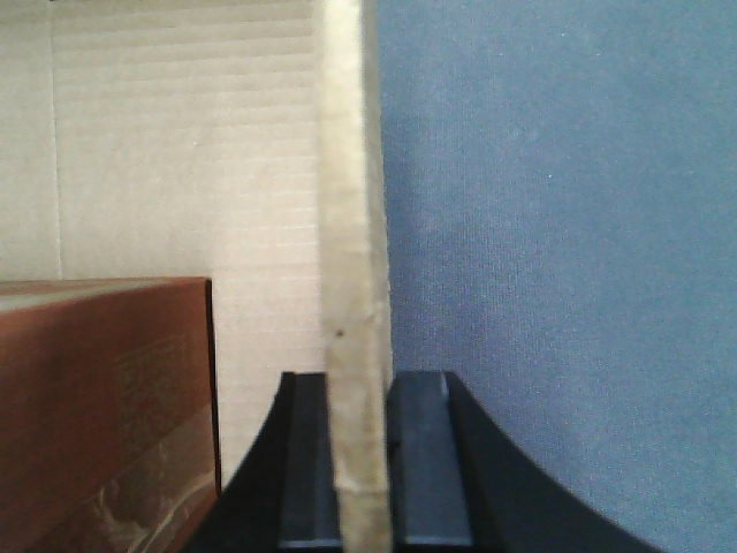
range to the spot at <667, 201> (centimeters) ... 41.7
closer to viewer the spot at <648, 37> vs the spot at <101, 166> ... spot at <101, 166>
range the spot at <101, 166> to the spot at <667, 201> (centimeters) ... 37.1
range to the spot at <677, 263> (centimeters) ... 40.2
